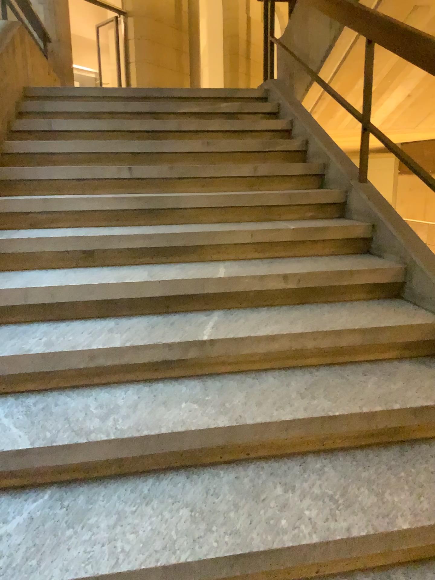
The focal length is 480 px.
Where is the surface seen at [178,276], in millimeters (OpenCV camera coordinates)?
(-158, -30, 2023)

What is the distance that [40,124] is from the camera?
324 cm

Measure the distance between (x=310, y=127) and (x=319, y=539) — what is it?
8.98 feet

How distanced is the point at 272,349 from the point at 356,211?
1156mm

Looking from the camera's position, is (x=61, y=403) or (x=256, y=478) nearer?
(x=256, y=478)

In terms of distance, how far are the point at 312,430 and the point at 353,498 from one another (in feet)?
0.77

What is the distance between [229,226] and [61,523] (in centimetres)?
161

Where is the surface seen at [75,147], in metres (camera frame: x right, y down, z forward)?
(-0.91, -0.87, 3.07)

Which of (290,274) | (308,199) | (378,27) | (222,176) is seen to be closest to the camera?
(290,274)

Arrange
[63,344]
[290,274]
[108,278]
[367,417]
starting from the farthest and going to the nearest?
[290,274] > [108,278] > [63,344] > [367,417]

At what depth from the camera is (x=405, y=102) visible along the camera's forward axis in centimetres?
396

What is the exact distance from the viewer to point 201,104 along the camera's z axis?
3.91 metres

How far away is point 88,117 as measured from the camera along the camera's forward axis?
11.4ft

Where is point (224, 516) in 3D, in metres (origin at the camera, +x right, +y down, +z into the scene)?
(0.02, 0.61, 1.25)

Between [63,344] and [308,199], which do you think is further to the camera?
[308,199]

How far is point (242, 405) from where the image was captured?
1525 mm

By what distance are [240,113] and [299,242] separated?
1860 millimetres

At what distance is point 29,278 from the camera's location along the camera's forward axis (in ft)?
6.32

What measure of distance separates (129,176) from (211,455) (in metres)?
1.81

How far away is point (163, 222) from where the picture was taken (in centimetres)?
250

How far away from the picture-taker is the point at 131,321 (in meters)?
1.85

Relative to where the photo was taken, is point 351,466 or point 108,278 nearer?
point 351,466

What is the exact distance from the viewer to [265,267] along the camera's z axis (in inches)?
85.1
